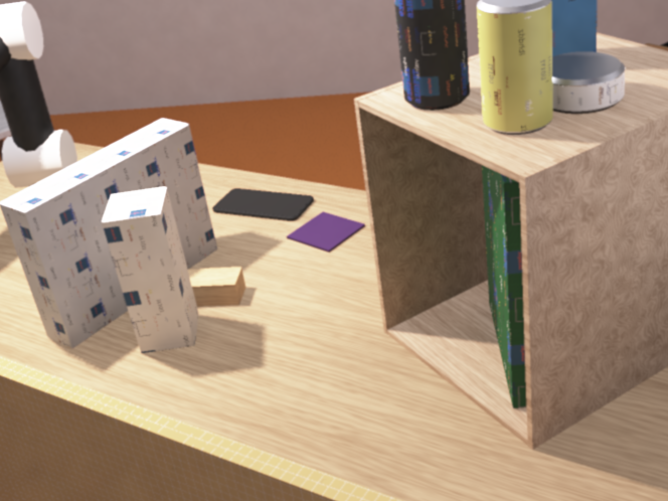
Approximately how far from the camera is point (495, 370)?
1021 millimetres

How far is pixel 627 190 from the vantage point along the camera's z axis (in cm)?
83.8

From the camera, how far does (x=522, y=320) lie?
902 mm

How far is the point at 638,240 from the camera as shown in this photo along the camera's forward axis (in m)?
0.877

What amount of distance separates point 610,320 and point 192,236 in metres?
0.640

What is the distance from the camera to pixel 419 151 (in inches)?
40.56

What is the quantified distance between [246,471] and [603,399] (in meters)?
0.440

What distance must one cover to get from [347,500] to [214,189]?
3.142ft

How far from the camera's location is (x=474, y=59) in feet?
3.340

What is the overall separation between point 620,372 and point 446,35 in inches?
15.82

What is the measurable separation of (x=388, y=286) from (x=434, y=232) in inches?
3.39

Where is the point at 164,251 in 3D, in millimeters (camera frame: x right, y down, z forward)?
(-204, 1, 1078)

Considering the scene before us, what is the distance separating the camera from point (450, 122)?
0.877m

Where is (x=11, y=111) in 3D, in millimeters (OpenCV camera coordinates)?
(-511, -221, 1417)

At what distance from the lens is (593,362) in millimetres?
916

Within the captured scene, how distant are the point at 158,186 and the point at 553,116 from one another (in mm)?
592

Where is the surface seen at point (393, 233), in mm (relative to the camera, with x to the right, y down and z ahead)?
(71, -20, 1059)

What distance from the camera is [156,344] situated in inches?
45.16
